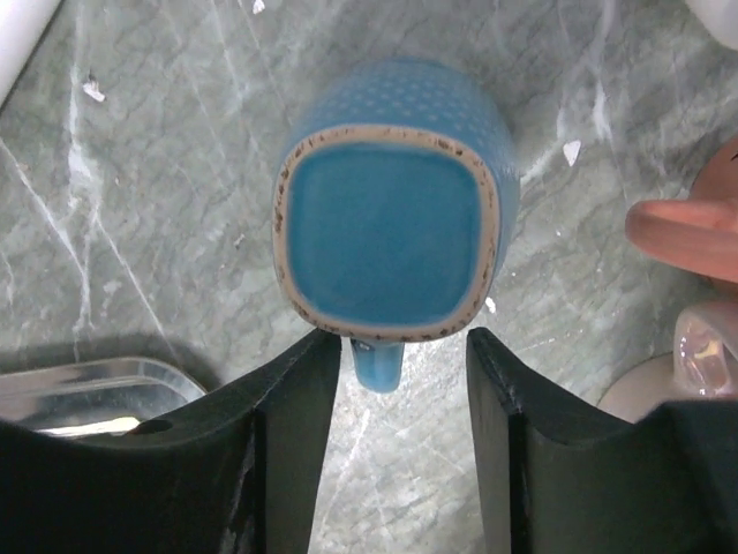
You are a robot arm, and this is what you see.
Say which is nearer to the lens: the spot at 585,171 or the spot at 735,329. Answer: I'd say the spot at 735,329.
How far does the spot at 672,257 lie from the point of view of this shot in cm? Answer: Depth: 14.9cm.
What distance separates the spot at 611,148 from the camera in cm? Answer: About 19.3cm.
